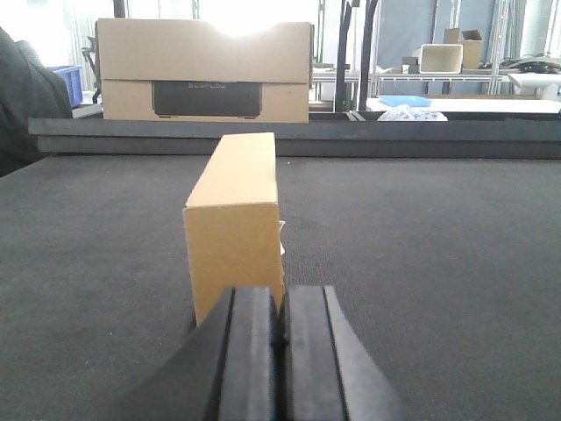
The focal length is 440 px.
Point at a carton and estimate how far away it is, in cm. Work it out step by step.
Position in the image: (206, 84)
Edges: (100, 69), (309, 72)
Size in pixels = √((309 − 100)² + (72 − 69)²) = 209 px
Physical size ≈ 46.2 cm
Distance from the camera = focal length × physical size / size in pixels = 440 × 46.2 / 209 = 97.3 cm
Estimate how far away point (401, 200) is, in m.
0.715
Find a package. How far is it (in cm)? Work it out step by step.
Position in the image: (235, 237)
Edges: (185, 231), (280, 225)
Size in pixels = √((280 − 185)² + (231 − 225)²) = 95 px
Physical size ≈ 6.3 cm
Distance from the camera = focal length × physical size / size in pixels = 440 × 6.3 / 95 = 29.2 cm
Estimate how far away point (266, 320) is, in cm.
9.8
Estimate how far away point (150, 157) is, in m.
0.987
